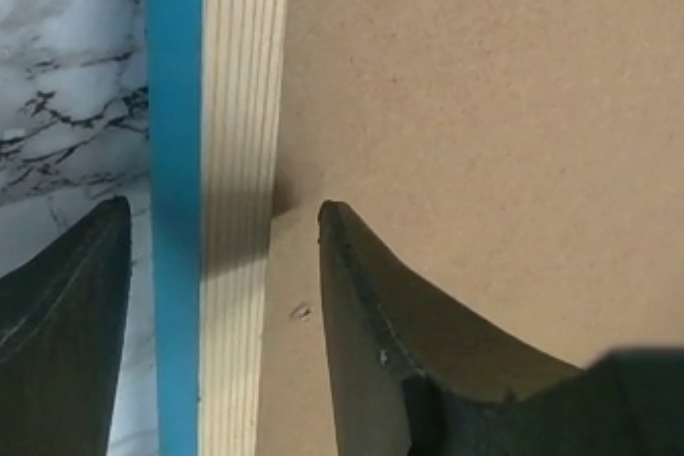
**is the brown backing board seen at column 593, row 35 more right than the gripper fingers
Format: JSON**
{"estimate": true}

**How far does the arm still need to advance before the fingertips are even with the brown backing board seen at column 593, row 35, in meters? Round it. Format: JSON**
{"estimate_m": 0.05}

